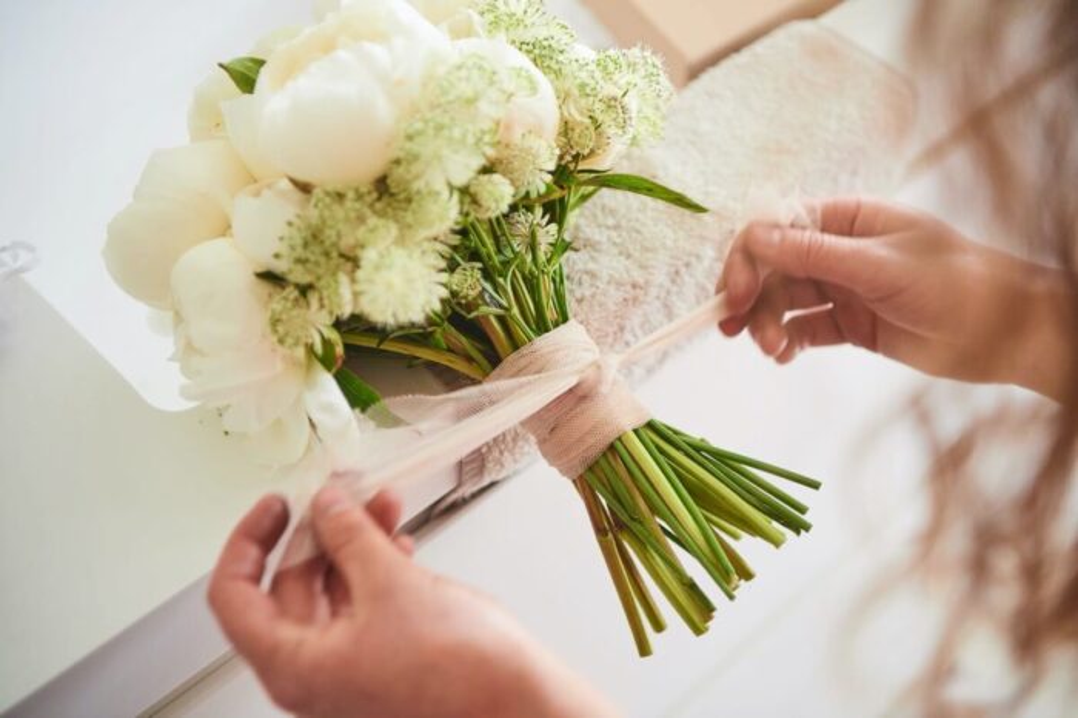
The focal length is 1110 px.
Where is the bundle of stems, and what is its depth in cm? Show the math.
Pixel: (638, 463)
Edge pixels: (467, 222), (730, 597)
Apparent size = sqrt((730 - 467)^2 + (597 - 222)^2) = 458 px
Physical size: about 24.4 cm
Distance = focal length * physical size / apparent size = 1110 * 24.4 / 458 = 59.1 cm
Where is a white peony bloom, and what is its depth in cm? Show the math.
Pixel: (237, 350)
Edge pixels: (193, 248), (287, 463)
Apparent size = sqrt((287 - 193)^2 + (463 - 248)^2) = 235 px
Physical size: about 10.5 cm
Distance = focal length * physical size / apparent size = 1110 * 10.5 / 235 = 49.6 cm
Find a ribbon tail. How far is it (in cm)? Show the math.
Pixel: (430, 442)
Edge pixels: (273, 566), (578, 375)
Apparent size = sqrt((578 - 273)^2 + (566 - 375)^2) = 360 px
Physical size: about 17.5 cm
Distance = focal length * physical size / apparent size = 1110 * 17.5 / 360 = 54.0 cm
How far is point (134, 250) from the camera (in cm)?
50.5
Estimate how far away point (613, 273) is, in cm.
70.2
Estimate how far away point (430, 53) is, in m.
0.483
